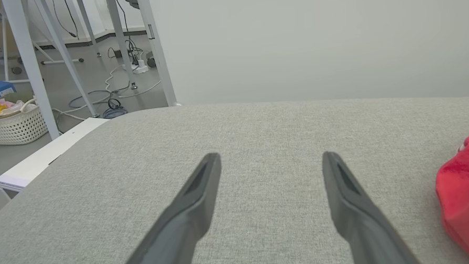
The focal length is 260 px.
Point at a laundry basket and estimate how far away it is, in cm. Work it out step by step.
Pixel: (16, 129)
Edges: (6, 115), (18, 144)
Size in pixels = sqrt((18 - 6)^2 + (144 - 115)^2) = 31 px
Actual size: about 13.3 cm
Distance = focal length * actual size / size in pixels = 260 * 13.3 / 31 = 111.5 cm
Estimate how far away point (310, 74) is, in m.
0.656
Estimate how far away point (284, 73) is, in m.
0.663
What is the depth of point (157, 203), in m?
0.259
